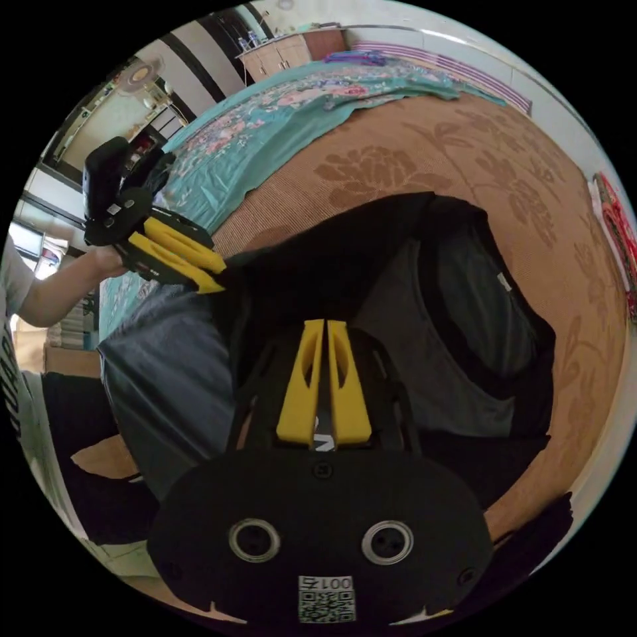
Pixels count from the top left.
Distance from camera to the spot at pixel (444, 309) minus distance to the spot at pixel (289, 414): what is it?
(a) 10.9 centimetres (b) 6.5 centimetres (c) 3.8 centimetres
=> a
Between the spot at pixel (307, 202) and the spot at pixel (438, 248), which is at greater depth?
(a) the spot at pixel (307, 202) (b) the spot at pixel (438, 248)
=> a
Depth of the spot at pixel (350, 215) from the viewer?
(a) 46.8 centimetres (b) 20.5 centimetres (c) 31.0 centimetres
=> b
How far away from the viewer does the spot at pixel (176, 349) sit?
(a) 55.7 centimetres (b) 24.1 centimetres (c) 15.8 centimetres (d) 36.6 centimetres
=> b
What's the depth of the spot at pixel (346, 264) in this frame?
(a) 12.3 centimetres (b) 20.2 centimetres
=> b
